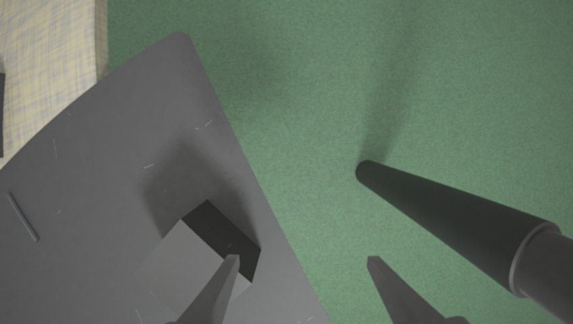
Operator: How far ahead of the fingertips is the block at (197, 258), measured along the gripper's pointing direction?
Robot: 0.7 inches.
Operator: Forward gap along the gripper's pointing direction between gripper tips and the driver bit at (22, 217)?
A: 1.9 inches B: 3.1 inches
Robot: B: 3.1 inches
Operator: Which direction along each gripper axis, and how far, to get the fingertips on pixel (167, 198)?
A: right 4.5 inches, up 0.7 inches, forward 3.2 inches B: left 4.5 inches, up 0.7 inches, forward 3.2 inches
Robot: B: left 4.5 inches, up 0.7 inches, forward 3.2 inches
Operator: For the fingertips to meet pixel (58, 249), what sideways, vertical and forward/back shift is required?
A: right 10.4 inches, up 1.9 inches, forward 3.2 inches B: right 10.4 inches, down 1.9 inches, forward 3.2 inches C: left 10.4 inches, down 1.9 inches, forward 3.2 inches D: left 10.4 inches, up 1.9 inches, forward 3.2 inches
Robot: C: left 10.4 inches, down 1.9 inches, forward 3.2 inches
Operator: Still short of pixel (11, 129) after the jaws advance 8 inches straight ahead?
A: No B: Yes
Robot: A: No
